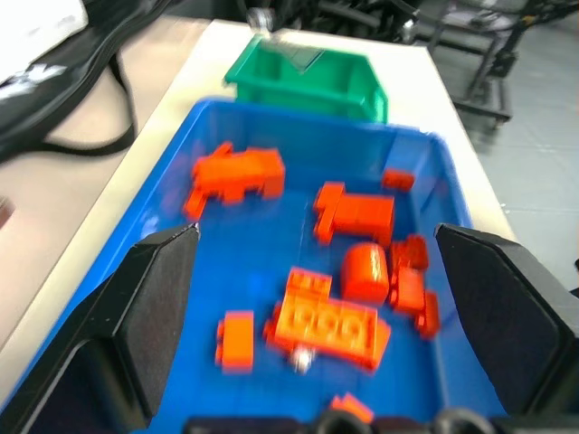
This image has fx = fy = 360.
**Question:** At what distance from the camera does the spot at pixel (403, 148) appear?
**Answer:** 33.6 cm.

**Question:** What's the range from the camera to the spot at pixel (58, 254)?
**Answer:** 26.1 cm.

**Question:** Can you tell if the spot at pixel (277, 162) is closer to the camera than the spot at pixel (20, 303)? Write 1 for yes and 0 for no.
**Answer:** 0

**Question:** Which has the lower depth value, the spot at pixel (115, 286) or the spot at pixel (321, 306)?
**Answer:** The spot at pixel (115, 286).

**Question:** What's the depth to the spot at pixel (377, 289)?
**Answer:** 24.4 cm.

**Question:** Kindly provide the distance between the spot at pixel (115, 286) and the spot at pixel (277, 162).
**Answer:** 25.0 cm.

